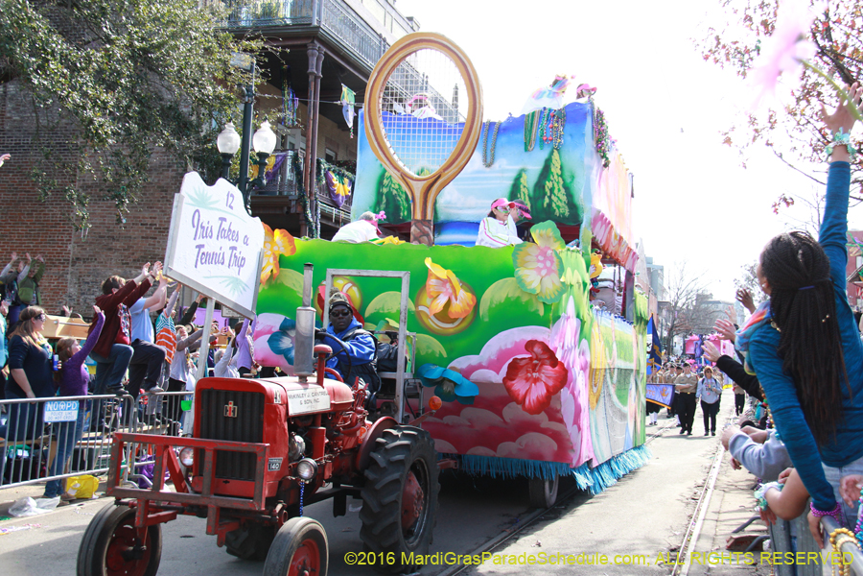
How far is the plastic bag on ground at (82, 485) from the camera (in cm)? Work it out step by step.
Endpoints: (66, 486), (98, 486)
True span ≈ 32.5 cm
Span in pixels = 98 - 66 = 32 px
Focal length ≈ 680 px
Distance = focal length × true span / span in pixels = 680 × 32.5 / 32 = 690.6 cm
